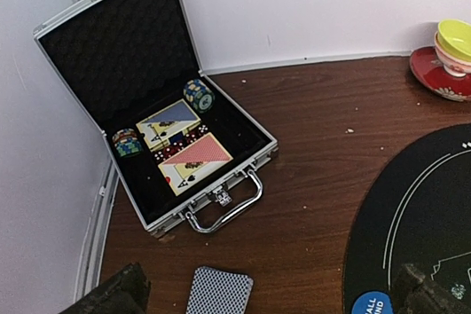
Moving straight along its axis, the tool tip reaches the level of the metal case at x=214, y=192 after 23.5 centimetres.
The blue disc at x=371, y=313 lies to the gripper's right.
The off-center distance of the metal case at x=214, y=192 from the gripper centerline is 6.8 centimetres left.
The gripper's vertical error to the blue disc at x=371, y=313, expressed in its own frame, is 19.8 centimetres down.
